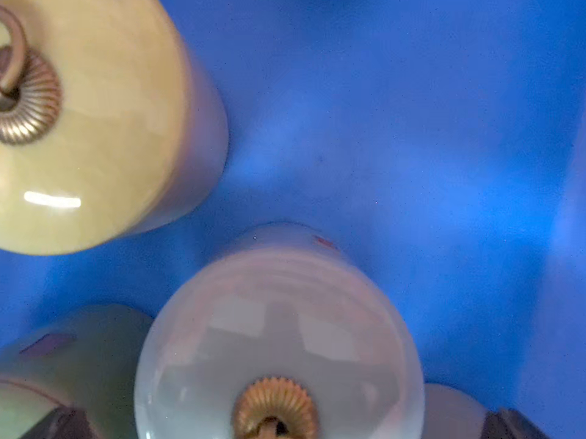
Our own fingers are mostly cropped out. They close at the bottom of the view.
Q: tool tip to the pale canister at (271, 329), distance please
[mm] Use a full sentence.
A: The pale canister at (271, 329) is located 23 millimetres from the end effector's fingertips.
